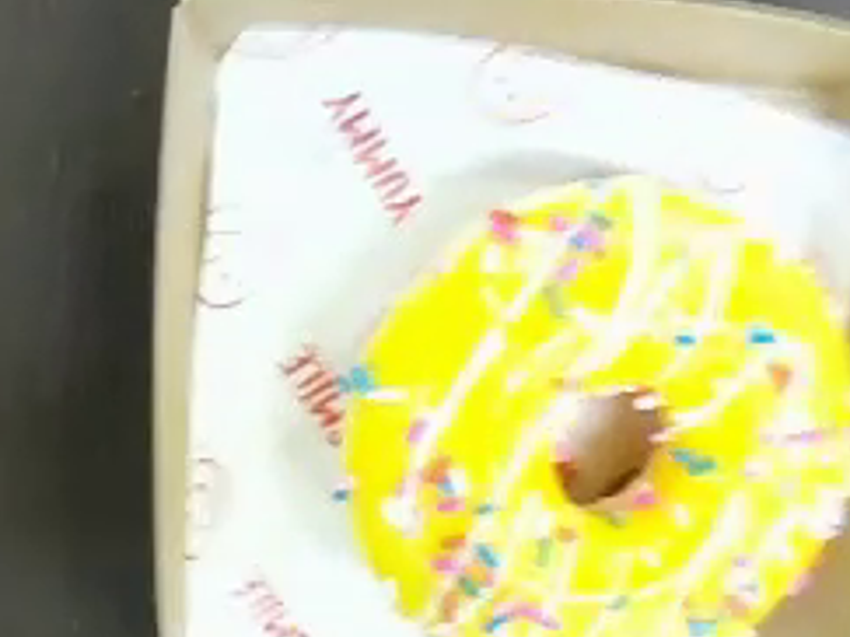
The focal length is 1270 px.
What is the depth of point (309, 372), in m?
0.230
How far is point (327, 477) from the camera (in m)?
0.238
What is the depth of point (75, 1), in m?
0.204
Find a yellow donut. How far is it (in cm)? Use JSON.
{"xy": [606, 439], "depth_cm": 21.8}
